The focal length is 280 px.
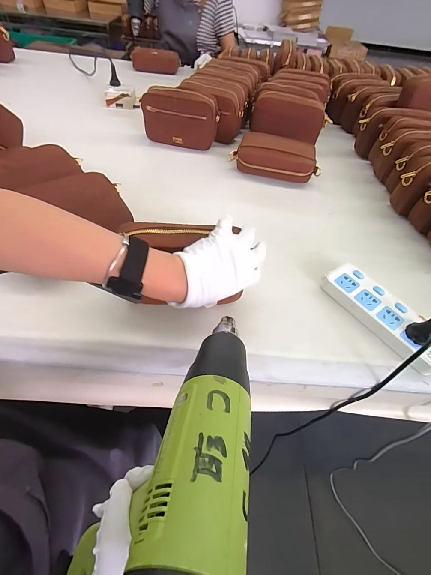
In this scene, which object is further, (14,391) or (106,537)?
(14,391)

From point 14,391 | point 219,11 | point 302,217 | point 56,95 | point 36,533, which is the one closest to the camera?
point 36,533

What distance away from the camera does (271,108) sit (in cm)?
75.9

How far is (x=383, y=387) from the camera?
1.320 ft

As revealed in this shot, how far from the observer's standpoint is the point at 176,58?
1.14 meters

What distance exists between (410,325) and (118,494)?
17.15 inches

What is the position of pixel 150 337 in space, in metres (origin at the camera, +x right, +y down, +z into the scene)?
(-0.096, 0.074, 0.413)

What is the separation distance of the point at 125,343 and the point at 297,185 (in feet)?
1.84

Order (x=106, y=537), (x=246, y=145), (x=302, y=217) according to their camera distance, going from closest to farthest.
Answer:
(x=106, y=537) < (x=302, y=217) < (x=246, y=145)

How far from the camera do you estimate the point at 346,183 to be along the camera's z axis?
73.0cm

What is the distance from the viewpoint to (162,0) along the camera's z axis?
1.22 m

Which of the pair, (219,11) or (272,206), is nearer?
(272,206)

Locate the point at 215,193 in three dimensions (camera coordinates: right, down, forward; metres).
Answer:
(0.000, -0.220, 0.652)

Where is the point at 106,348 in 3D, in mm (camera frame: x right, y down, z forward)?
(-154, 87, 398)

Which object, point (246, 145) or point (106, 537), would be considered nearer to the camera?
point (106, 537)

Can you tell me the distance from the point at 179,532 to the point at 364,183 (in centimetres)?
83.0

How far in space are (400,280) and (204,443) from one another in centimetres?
49.4

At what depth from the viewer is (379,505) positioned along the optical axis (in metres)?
0.93

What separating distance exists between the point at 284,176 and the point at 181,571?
717mm

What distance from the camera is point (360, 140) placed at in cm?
80.3

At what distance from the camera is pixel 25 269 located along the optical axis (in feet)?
0.85

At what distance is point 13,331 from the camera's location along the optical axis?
405 mm

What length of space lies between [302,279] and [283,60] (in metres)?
0.94
